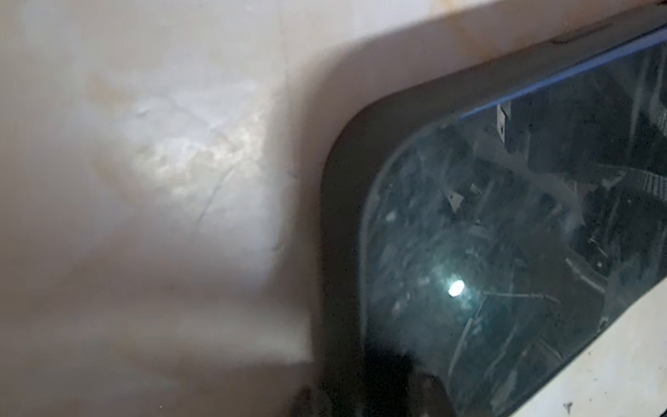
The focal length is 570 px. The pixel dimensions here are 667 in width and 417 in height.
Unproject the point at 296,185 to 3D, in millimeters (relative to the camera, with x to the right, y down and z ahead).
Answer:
(-5, -4, 83)

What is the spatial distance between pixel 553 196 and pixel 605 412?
13.2cm

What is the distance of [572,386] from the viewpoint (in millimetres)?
178

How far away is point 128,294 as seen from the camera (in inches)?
2.92

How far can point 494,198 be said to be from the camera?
93 millimetres

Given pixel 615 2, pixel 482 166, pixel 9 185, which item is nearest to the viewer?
pixel 9 185

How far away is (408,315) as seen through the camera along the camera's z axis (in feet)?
0.300

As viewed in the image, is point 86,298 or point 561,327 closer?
point 86,298

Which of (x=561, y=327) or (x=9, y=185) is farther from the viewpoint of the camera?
(x=561, y=327)

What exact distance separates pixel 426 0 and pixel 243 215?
0.040 meters

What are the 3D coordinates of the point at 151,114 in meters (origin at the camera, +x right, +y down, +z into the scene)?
(-0.021, -0.011, 0.066)

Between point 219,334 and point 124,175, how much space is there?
0.028m

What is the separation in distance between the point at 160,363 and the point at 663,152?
10.9 cm

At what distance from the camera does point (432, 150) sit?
8.0 centimetres

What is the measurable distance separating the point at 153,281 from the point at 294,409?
29 mm

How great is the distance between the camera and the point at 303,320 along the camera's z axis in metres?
0.095

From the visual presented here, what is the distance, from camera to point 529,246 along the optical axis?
10.5 cm

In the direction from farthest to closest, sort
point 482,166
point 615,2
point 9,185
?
point 615,2, point 482,166, point 9,185

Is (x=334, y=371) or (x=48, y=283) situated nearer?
(x=48, y=283)

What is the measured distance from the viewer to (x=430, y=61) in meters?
0.089

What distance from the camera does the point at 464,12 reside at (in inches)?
3.53

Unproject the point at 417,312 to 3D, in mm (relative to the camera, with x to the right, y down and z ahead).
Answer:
(13, 14, 93)

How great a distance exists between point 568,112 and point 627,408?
16.3cm
